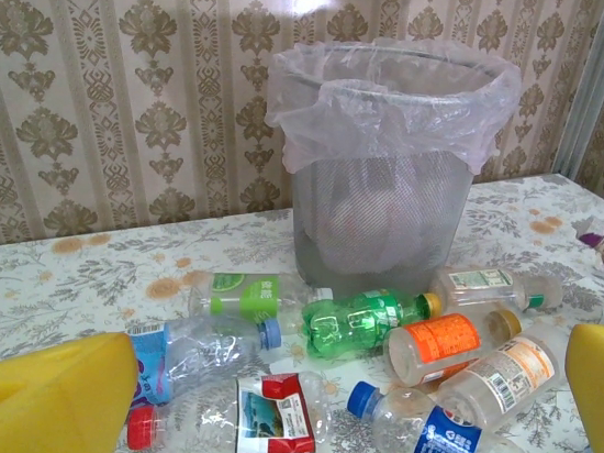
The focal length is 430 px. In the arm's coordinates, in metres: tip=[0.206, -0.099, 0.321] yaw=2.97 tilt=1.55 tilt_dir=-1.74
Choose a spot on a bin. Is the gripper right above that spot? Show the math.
Bin: at (380, 214)
Where the gripper would land: below the image
Error right in the image ~ 0.049 m
Error up in the image ~ 0.336 m
Image right, in the arm's axes = (cos(yaw), sin(yaw)) = (cos(2.97), sin(2.97)) = (-0.985, 0.171)
Image up, in the arm's axes = (-sin(yaw), cos(yaw)) = (-0.171, -0.985)
Move = error right * image right + error up * image up = 0.049 * (-0.985, 0.171) + 0.336 * (-0.171, -0.985) = (-0.106, -0.323) m
Goal = tip + move = (0.206, -0.099) + (-0.106, -0.323) = (0.100, -0.422) m
Distance to move = sqrt((-0.106)**2 + (-0.323)**2) = 0.340 m
Lined up (within 0.02 m)? 0.340 >= 0.02, so no
